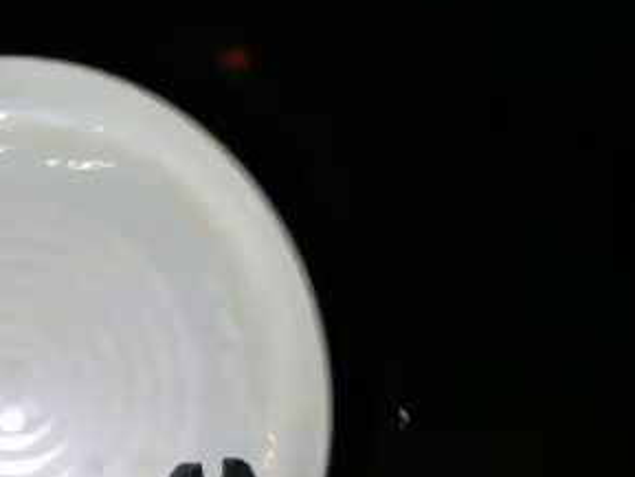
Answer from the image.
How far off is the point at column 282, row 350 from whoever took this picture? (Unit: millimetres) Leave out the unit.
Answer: 196
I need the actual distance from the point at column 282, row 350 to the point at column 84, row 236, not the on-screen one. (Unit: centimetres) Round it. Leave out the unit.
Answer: 7
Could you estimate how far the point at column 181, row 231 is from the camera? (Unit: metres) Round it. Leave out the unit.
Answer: 0.20
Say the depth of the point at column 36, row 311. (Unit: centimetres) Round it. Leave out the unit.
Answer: 20
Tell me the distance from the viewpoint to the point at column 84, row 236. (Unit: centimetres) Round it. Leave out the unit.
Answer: 20
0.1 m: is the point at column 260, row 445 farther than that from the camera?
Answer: yes
